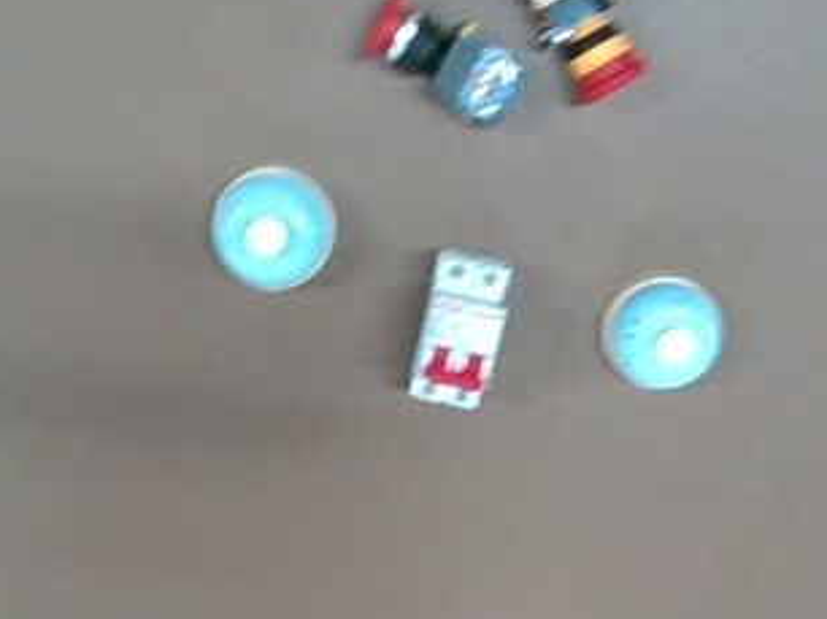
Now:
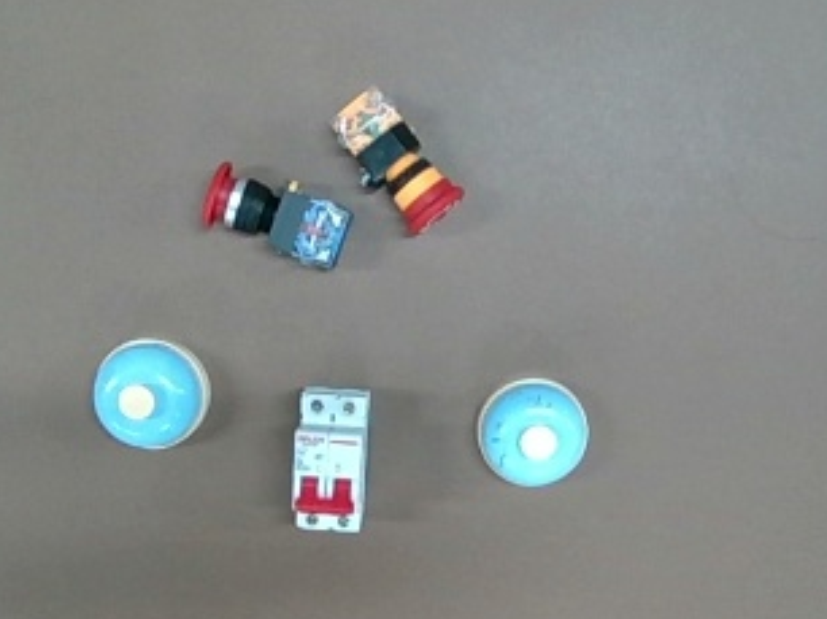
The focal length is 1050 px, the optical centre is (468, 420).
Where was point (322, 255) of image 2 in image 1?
[484, 111]
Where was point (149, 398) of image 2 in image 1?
[281, 236]
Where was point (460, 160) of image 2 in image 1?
[645, 31]
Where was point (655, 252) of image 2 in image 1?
[826, 166]
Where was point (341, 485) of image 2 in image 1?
[474, 360]
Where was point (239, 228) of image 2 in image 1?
[400, 66]
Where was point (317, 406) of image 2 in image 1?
[456, 272]
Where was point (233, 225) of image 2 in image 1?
[395, 62]
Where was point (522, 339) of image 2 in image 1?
[671, 234]
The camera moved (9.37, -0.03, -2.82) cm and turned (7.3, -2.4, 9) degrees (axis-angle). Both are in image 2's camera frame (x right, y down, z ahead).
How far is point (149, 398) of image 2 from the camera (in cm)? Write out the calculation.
Match in image 1: (281, 236)
Lens distortion: small
Corrected for the turn = (281, 236) rotated by (-7.3, 2.4, -9) degrees = (312, 399)
Disparity in x = 312 - 149 = 163 px
Pixels from centre = 312 - 468 = -156 px
Depth = (focal length * move right - pixels from centre * move ahead) / disparity = (1050 * 9.37 - (-156) * (-2.82)) / 163 = (9838.5 - 439.92) / 163 = 9398.58 / 163 = 57.7 cm
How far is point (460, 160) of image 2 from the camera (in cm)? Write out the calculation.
Match in image 1: (645, 31)
Lens distortion: small
Corrected for the turn = (645, 31) rotated by (-7.3, 2.4, -9) degrees = (632, 149)
Disparity in x = 632 - 460 = 172 px
Pixels from centre = 632 - 468 = 164 px
Depth = (focal length * move right - pixels from centre * move ahead) / disparity = (1050 * 9.37 - 164 * (-2.82)) / 172 = (9838.5 - (-462.48)) / 172 = 10300.98 / 172 = 59.9 cm
